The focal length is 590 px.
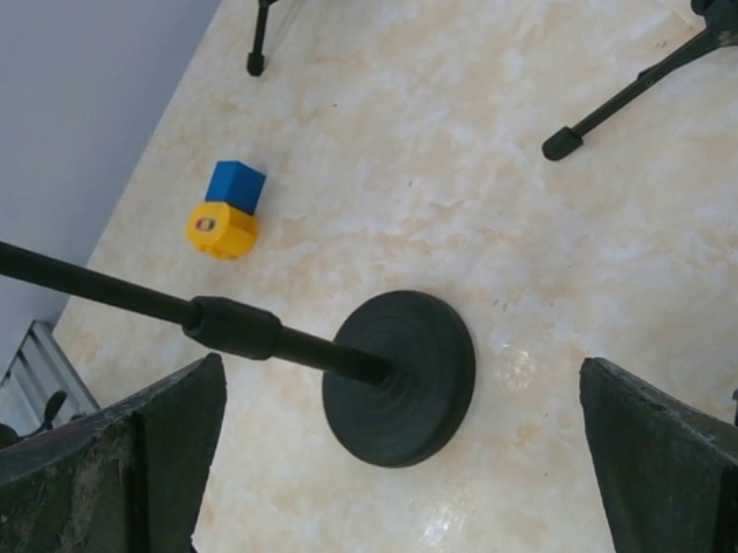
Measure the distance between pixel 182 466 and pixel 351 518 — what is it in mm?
267

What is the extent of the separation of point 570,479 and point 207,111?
1.737ft

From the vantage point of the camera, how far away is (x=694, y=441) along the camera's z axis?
0.285ft

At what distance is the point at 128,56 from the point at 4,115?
14.7 centimetres

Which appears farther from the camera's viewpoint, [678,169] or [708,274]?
[678,169]

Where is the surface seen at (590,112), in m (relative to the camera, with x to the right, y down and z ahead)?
(0.132, -0.097, 0.343)

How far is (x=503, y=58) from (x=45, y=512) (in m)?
0.393

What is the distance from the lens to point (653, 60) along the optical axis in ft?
1.070

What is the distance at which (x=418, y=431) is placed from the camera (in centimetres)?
33.6

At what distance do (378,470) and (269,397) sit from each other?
12.0 cm

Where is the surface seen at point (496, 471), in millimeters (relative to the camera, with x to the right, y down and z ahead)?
(69, 105, 312)

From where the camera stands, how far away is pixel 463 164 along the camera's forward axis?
394 mm

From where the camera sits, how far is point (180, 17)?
73.9 cm

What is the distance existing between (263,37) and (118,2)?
22.2 cm

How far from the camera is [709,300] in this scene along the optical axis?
0.880 feet

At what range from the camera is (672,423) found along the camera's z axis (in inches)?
3.72

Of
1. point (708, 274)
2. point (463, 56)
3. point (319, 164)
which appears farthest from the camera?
point (319, 164)

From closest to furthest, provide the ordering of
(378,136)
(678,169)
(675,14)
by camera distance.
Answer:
(678,169)
(675,14)
(378,136)

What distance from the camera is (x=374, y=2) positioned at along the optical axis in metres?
0.517

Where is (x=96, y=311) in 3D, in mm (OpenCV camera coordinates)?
(-296, 39, 671)

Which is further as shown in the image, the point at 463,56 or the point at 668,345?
the point at 463,56

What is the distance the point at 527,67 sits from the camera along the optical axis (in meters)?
0.384

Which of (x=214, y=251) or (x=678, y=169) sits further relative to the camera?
(x=214, y=251)
